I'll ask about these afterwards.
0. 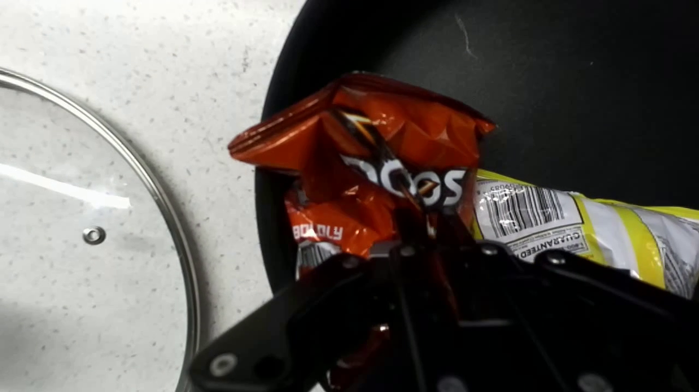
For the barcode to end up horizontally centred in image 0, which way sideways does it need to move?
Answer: left
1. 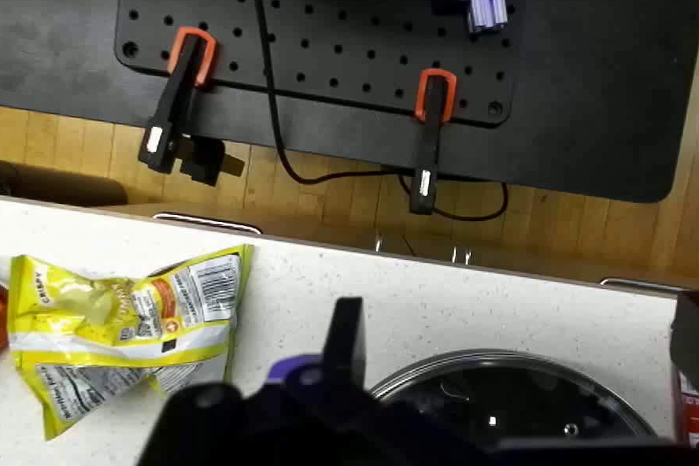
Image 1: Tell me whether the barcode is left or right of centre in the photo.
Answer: left
